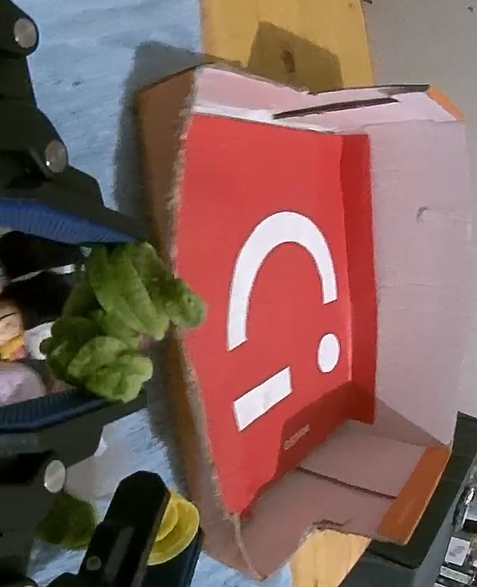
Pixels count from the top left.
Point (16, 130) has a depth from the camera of 6.7 centimeters.
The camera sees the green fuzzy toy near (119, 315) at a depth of 10.4 centimeters.
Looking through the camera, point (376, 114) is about 25.4 centimeters away.
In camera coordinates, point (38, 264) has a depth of 14.4 centimeters.
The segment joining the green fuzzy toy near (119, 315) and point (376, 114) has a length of 22.8 centimeters.
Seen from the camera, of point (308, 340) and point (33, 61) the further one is point (308, 340).
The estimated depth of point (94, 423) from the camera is 9.0 centimeters.
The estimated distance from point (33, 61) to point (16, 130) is 11.8 centimeters.
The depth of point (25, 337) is 14.8 centimeters.
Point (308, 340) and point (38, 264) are 22.7 centimeters apart.
